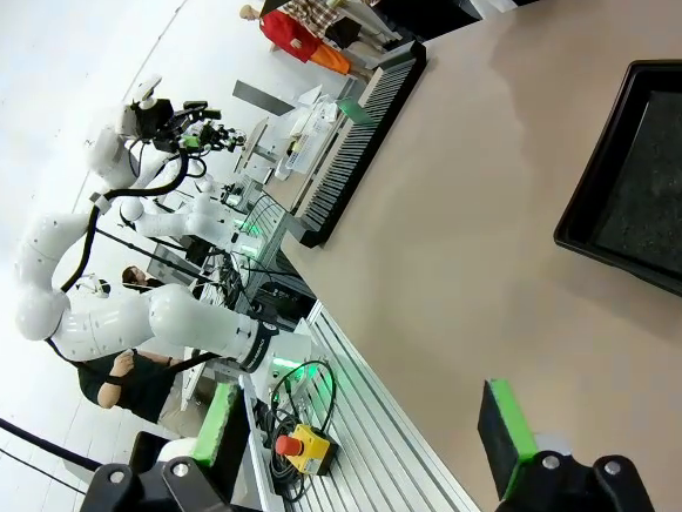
Of the rack @ (360,133) and pixel (378,477), the one with the larger depth is the rack @ (360,133).
The tray @ (654,179) is at a depth of 0.26 m.
Relative to the camera, pixel (263,452) sits at a depth of 0.91 m.
Pixel (302,354) appears at a camera distance of 0.98 m.
The distance between the lens and pixel (227,301) is 2.19 m.
Comparing pixel (549,391) and pixel (607,22), the smaller distance from the camera belongs to pixel (549,391).
